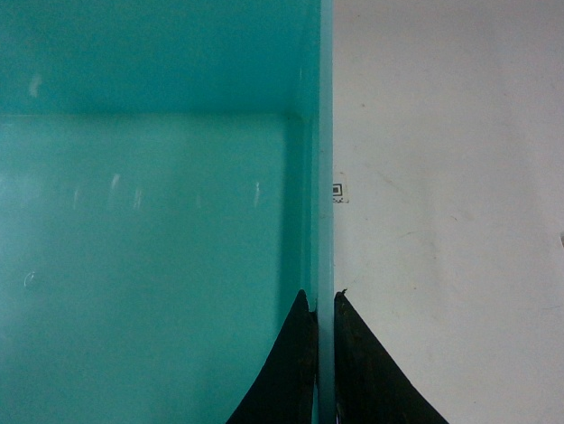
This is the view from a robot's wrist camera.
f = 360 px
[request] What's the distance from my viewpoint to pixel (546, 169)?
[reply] 0.208 metres
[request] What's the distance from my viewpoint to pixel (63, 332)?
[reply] 0.186 metres
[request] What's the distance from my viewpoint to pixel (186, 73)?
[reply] 0.192 metres
